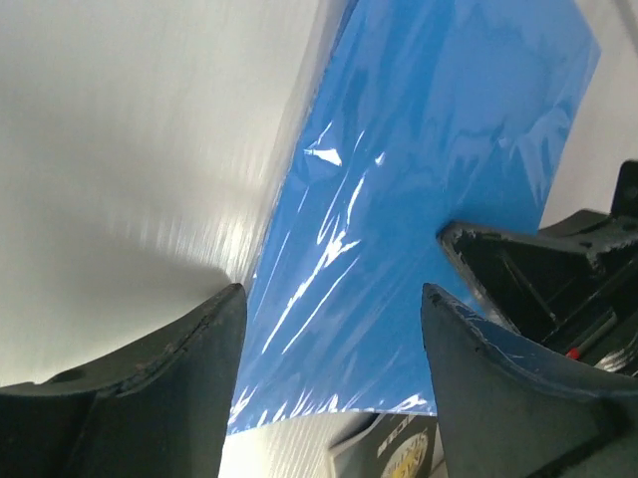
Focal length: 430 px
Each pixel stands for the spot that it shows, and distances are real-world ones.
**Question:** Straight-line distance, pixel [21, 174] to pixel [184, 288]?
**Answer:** 5.3cm

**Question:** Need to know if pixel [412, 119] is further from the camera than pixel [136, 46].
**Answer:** yes

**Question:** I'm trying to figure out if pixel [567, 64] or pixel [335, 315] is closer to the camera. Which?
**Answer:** pixel [335, 315]

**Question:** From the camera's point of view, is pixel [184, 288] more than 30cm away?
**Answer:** no

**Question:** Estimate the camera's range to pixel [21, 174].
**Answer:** 9.4cm

